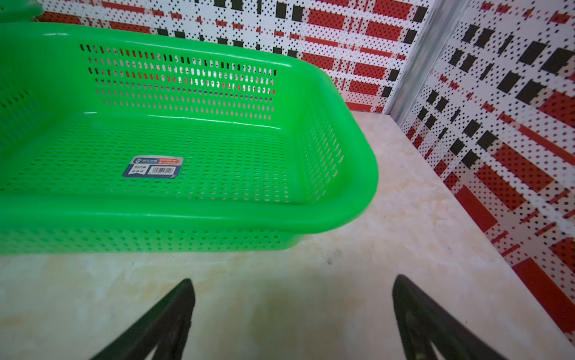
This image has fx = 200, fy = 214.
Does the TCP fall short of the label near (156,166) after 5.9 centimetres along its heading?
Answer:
yes
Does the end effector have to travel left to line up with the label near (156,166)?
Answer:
yes
